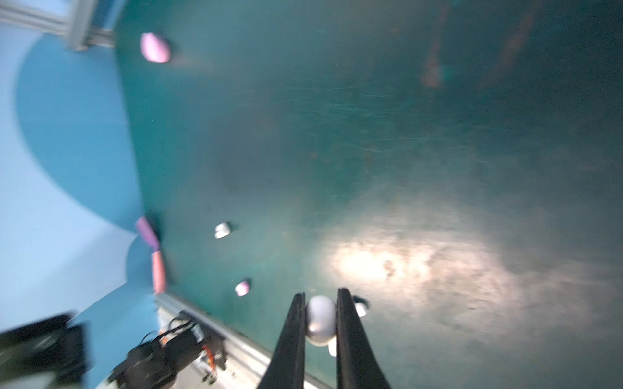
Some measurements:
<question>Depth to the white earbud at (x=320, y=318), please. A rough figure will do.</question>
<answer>77 millimeters</answer>
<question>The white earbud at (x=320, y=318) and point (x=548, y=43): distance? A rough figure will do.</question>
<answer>200 millimeters</answer>
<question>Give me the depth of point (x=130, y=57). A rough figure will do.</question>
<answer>565 millimeters</answer>
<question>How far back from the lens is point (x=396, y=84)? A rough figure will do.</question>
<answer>192 millimeters</answer>
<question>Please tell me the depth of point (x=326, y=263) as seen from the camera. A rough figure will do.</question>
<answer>264 millimeters</answer>
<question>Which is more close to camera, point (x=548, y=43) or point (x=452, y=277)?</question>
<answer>point (x=548, y=43)</answer>
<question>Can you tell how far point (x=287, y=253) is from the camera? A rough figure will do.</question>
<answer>303 millimeters</answer>
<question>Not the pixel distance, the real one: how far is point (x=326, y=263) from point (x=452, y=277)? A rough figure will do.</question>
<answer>130 millimeters</answer>
